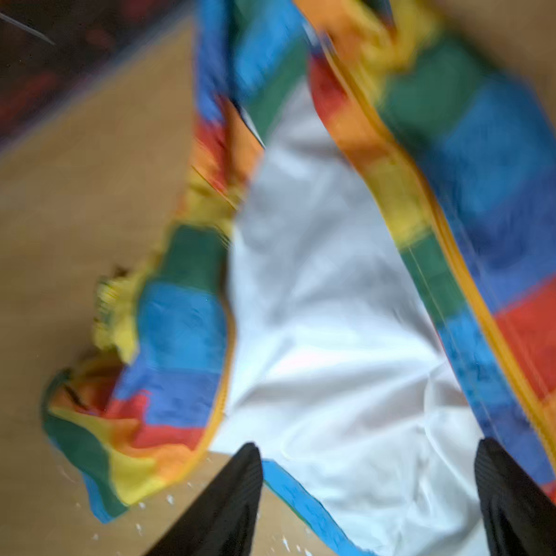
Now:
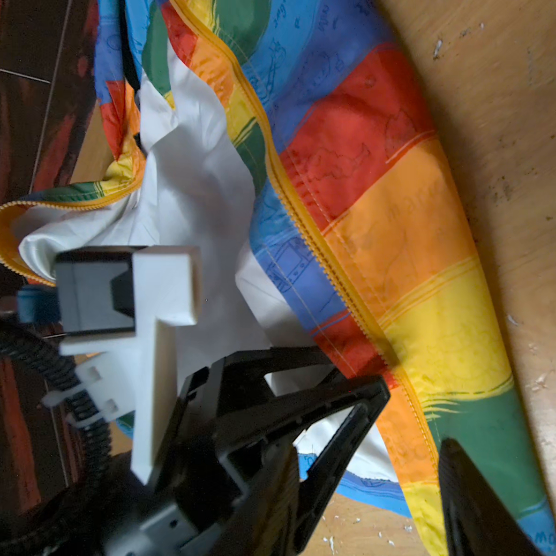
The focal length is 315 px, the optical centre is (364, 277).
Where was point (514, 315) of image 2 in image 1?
hidden
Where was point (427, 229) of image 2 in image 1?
hidden
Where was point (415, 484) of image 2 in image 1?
out of view
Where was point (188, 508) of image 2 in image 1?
out of view
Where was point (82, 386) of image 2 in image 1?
out of view
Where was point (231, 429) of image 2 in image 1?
moved
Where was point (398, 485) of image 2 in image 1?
out of view
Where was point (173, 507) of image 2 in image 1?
out of view
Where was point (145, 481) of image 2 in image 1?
out of view
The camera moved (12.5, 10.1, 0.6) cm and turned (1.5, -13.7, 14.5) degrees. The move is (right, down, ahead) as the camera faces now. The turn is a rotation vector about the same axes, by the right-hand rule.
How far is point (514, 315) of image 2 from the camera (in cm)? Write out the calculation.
Same point in image 1: hidden, so can't triangulate
Estimated depth ≈ 16.0 cm
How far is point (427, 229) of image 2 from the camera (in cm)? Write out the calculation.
Same point in image 1: hidden, so can't triangulate
Estimated depth ≈ 15.7 cm
